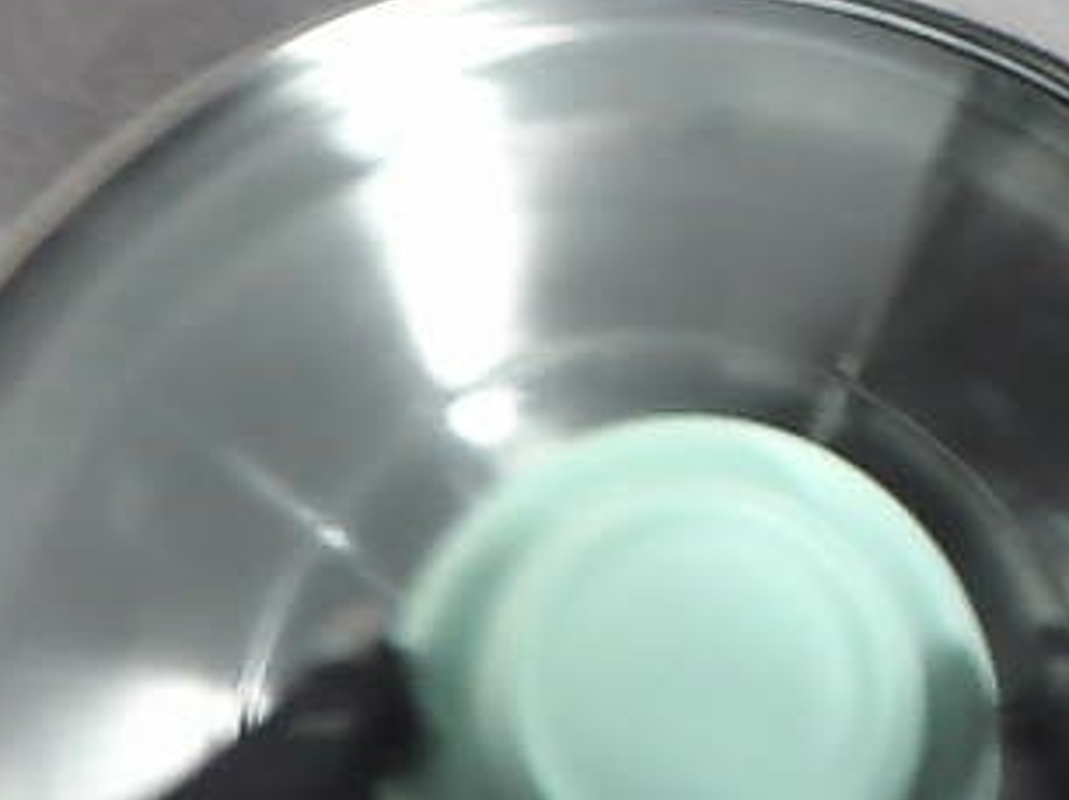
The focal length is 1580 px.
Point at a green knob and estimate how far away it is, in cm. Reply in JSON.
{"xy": [707, 738], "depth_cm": 11.4}
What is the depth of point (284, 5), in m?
0.33
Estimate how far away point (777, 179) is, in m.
0.18
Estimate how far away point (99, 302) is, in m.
0.16
